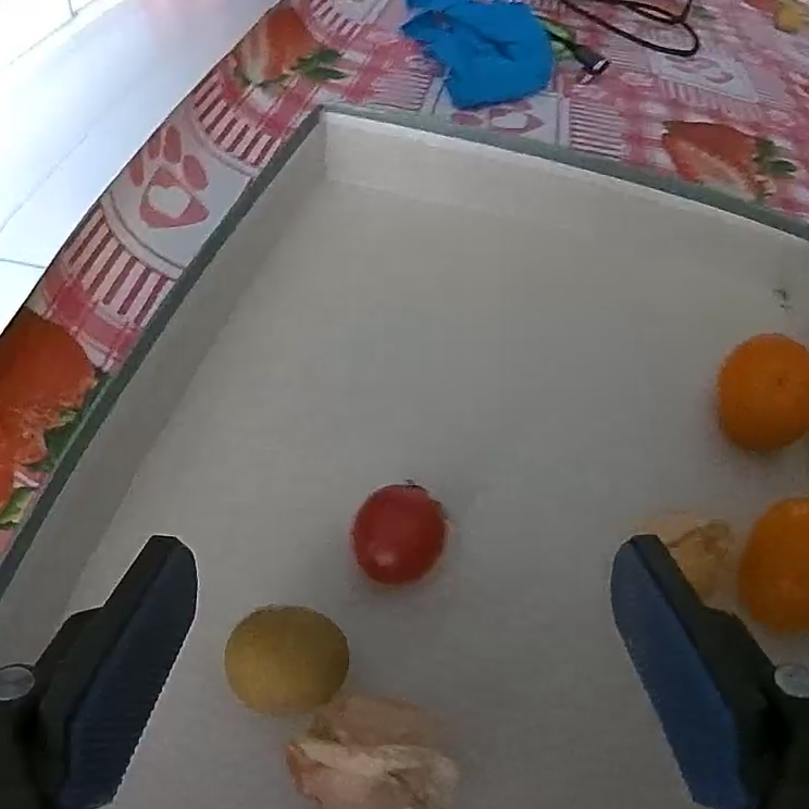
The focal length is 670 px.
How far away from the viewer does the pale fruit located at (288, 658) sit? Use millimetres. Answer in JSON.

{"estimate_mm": 130}

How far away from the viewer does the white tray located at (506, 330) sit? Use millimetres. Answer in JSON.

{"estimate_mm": 223}

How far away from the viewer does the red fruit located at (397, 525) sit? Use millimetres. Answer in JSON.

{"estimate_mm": 154}

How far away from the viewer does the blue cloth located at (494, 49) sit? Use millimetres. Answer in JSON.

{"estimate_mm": 348}

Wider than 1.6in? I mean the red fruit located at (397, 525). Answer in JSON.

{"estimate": false}

